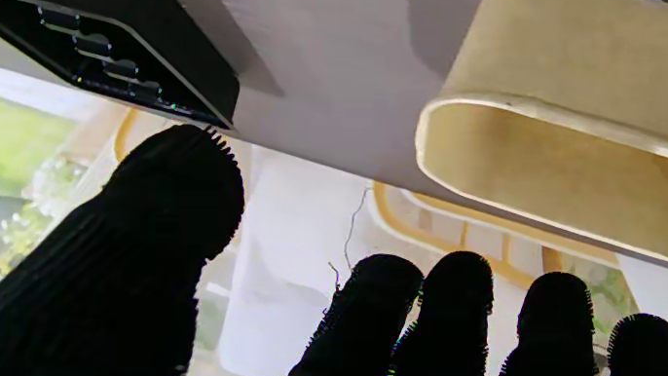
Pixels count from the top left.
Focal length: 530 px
Work out how far point (60, 165) is from the camera's viewpoint. The distance between the lens and point (60, 165) is 58.5 centimeters.
Camera-to-point (250, 63) range? Point (250, 63) has a depth from the camera of 35.3 centimeters.
How far off is point (362, 161) from whoever took this picture? From where the picture was taken, point (362, 161) is about 45.7 centimeters away.
